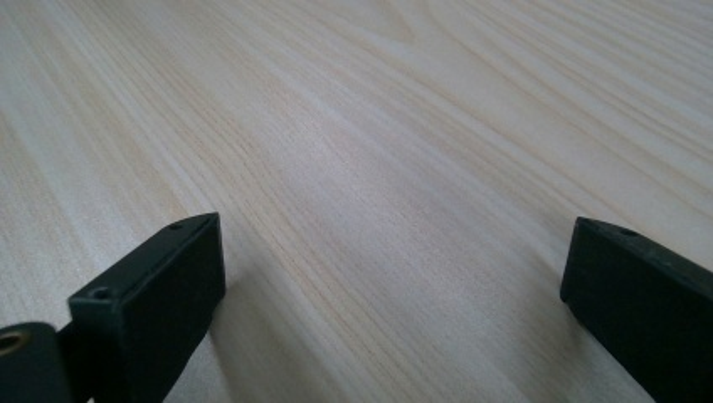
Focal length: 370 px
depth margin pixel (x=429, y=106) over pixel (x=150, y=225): 2.0 cm
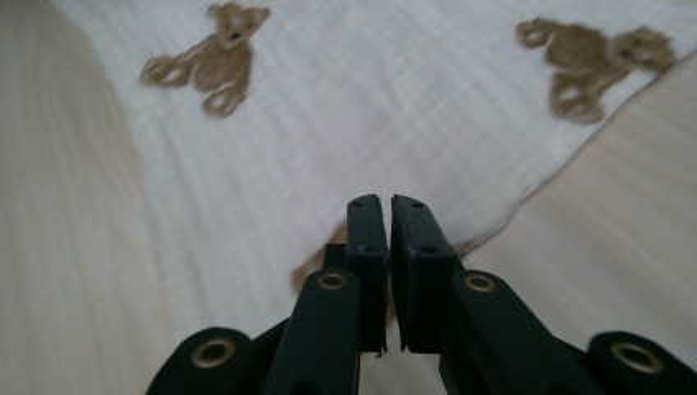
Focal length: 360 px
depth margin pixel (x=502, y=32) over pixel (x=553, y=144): 3.5 cm
